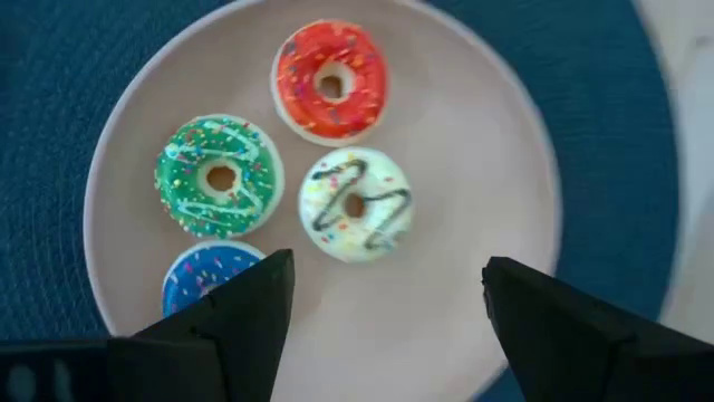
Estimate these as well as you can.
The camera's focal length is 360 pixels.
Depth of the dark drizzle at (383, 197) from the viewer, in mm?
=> About 147 mm.
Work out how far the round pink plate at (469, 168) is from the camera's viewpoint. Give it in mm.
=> About 175 mm.
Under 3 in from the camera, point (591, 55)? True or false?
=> False.
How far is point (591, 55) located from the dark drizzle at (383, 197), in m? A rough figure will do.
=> About 0.14 m.
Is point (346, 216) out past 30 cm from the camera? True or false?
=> False.
